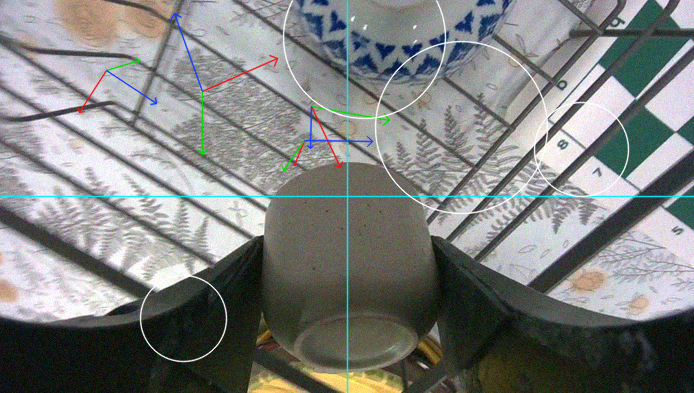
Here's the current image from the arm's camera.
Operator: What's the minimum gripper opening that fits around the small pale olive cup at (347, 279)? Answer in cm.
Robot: roughly 5.6cm
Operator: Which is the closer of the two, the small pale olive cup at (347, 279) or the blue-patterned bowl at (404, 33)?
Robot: the small pale olive cup
